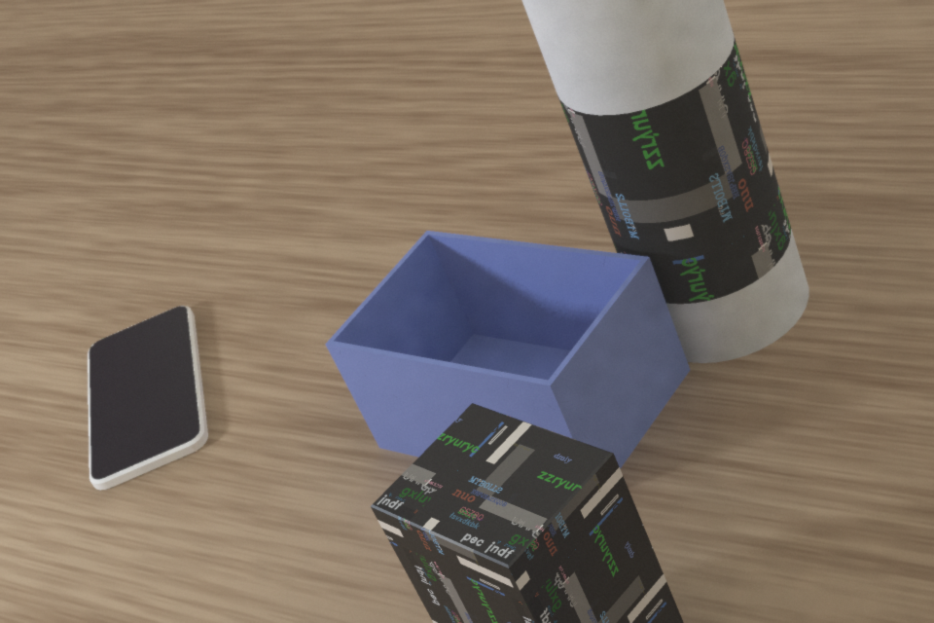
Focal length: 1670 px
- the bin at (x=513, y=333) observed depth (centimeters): 91.5
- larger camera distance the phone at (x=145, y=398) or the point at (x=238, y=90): point at (x=238, y=90)
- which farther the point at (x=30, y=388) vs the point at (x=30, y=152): point at (x=30, y=152)
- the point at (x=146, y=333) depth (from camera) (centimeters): 105.3
